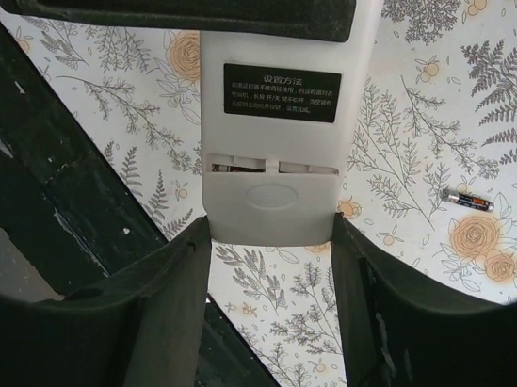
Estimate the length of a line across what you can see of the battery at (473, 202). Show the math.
Real size ≈ 4.4 cm
Edges: (441, 194), (492, 207)
Size in the image = √((492 − 441)² + (207 − 194)²) = 53 px
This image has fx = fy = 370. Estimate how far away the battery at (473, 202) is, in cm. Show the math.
Distance = focal length × real size ÷ size in the image = 370 × 4.4 ÷ 53 = 30.7 cm
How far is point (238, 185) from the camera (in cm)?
13.4
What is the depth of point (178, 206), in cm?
32.7
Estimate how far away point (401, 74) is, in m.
0.30
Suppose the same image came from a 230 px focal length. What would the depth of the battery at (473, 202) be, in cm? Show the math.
Distance = focal length × real size ÷ size in the image = 230 × 4.4 ÷ 53 = 19.1 cm
